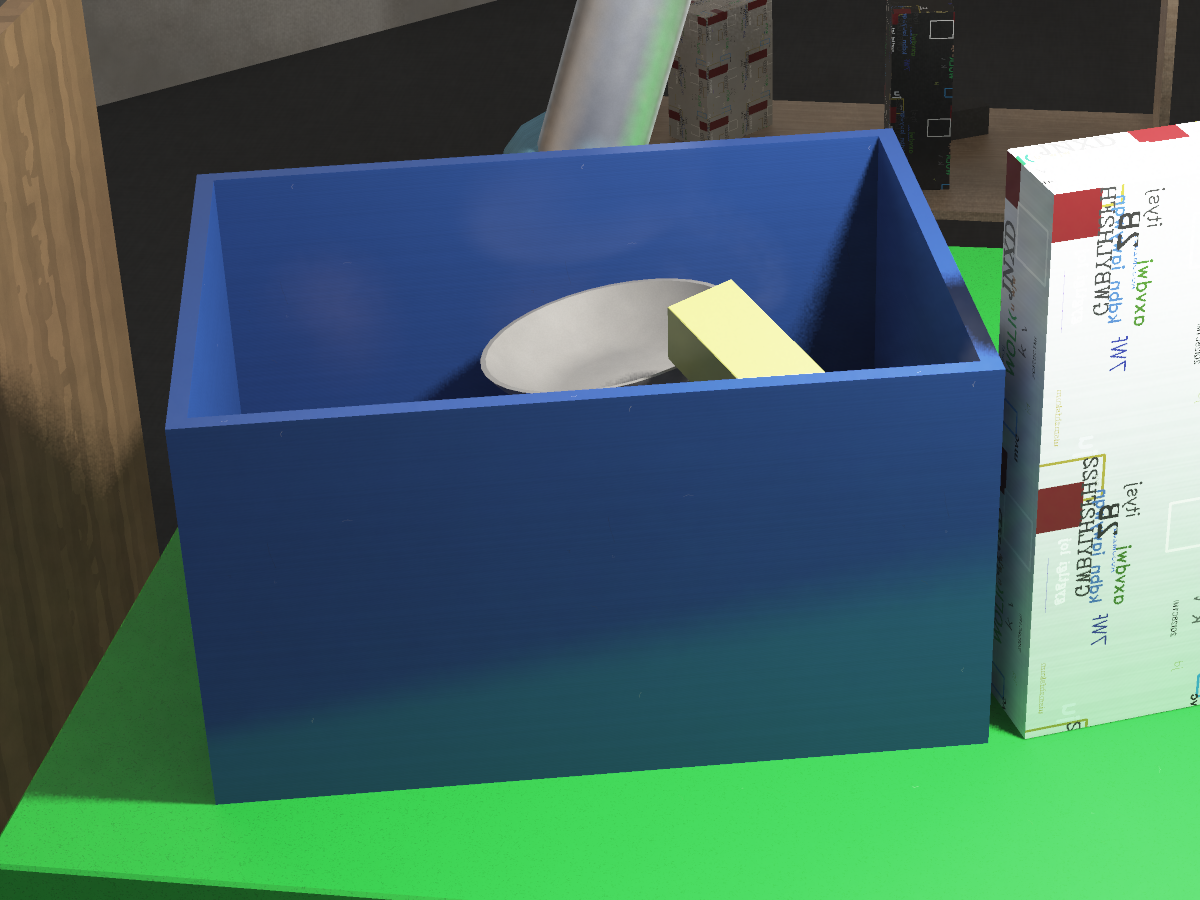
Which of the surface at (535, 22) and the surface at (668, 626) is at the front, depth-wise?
surface at (668, 626)

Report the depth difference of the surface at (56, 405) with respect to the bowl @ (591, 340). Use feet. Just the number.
1.3

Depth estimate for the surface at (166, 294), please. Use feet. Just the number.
10.7

